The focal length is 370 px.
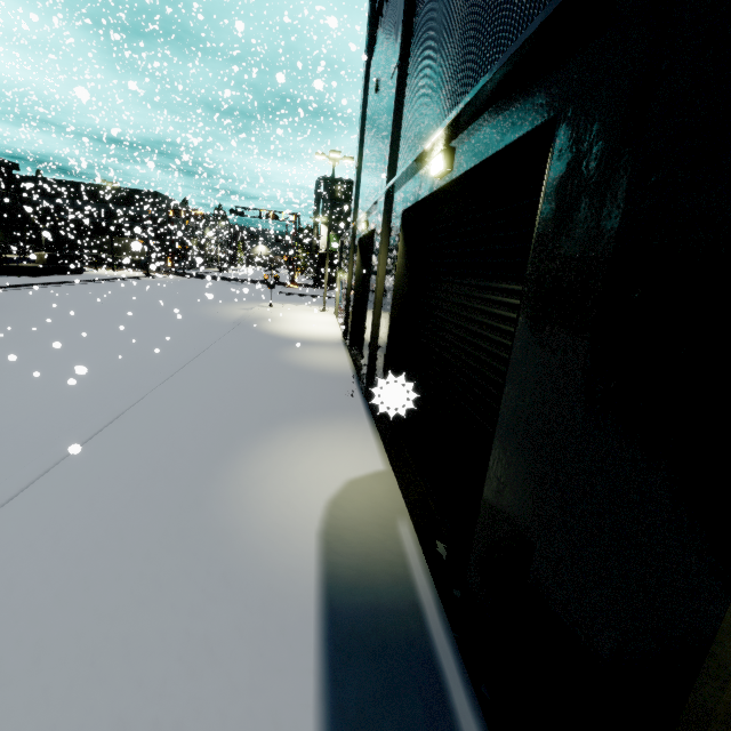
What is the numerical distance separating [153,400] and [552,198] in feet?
26.8

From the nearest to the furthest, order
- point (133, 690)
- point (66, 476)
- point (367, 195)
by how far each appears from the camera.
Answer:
point (133, 690) < point (66, 476) < point (367, 195)

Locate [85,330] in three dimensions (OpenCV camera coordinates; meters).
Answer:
(-11.18, -1.39, 14.58)

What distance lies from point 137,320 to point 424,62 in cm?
1683

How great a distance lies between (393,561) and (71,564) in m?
3.32

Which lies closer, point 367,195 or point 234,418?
point 234,418

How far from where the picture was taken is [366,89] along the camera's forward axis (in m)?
14.5

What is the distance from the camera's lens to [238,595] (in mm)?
3539

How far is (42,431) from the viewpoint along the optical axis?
6703mm

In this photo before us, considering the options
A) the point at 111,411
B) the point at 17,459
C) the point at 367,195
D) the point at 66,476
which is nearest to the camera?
the point at 66,476

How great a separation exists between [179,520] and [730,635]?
4.86 meters

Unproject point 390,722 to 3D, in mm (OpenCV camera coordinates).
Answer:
(179, 2602, 2664)

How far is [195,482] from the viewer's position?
5.21 metres

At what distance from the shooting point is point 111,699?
262 cm

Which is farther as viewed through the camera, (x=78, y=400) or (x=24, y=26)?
(x=24, y=26)

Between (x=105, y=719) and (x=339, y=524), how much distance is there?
263 centimetres

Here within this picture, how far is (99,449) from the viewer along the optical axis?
5.82 meters

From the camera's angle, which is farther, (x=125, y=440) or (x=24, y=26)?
(x=24, y=26)

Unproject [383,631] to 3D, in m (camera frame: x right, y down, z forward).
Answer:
(0.16, 2.42, 3.33)

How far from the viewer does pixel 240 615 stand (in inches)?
132

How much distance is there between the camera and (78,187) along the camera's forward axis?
5041cm

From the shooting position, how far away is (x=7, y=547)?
3.83m

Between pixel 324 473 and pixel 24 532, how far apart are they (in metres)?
3.58
